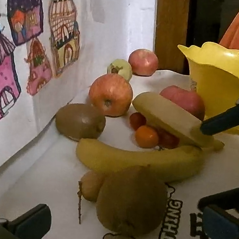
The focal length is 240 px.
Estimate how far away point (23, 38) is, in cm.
19.9
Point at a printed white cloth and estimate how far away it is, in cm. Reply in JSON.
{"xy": [60, 170], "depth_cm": 26.1}
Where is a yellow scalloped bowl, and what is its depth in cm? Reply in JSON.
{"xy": [231, 76], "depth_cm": 26.8}
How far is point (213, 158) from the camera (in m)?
0.29
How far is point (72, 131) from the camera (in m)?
0.29
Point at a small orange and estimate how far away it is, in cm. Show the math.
Location: (146, 136)
Endpoints: (134, 136), (158, 136)
Size in the image = 158 - 134 = 24 px
Actual size ≈ 3.1 cm
Depth = focal length × actual size / size in the image = 240 × 3.1 / 24 = 31.0 cm
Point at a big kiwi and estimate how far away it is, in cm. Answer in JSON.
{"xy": [131, 202], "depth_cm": 17.5}
